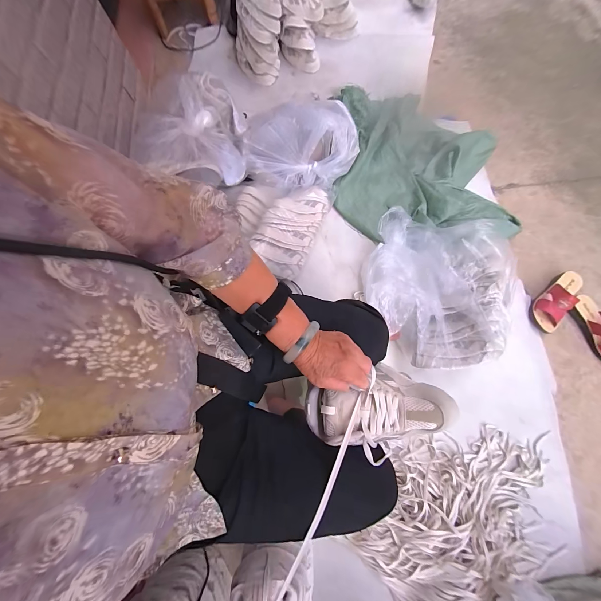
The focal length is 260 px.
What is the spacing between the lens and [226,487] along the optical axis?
0.325 meters

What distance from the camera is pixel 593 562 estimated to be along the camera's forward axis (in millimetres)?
663

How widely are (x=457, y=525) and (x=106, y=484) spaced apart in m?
0.829

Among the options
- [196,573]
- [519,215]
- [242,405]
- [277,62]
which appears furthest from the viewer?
[277,62]

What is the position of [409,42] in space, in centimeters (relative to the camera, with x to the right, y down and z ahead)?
(47.4, -112.1, 111.4)

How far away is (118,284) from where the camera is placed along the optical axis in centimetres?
16.9

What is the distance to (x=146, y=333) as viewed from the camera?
0.564 feet

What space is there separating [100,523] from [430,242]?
2.691 ft

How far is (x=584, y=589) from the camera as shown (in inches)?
25.12

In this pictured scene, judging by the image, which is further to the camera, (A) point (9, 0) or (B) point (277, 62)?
(B) point (277, 62)

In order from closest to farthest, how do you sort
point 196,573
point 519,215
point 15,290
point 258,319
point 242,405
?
point 15,290, point 258,319, point 242,405, point 196,573, point 519,215

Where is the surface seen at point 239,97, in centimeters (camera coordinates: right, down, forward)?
(-25.3, -84.2, 106.2)

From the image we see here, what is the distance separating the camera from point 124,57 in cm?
92.2

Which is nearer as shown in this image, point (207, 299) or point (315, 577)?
point (207, 299)

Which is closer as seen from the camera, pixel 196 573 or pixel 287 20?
pixel 196 573

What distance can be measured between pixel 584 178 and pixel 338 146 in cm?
104.2

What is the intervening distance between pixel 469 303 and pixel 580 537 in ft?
2.218

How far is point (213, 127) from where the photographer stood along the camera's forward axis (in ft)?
2.436

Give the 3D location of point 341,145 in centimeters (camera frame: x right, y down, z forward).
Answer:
(11.7, -43.7, 72.5)

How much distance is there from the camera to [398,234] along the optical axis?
2.585 ft

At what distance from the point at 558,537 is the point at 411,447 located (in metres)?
0.428

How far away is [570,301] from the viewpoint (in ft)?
2.547

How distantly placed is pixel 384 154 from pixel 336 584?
1.313 metres
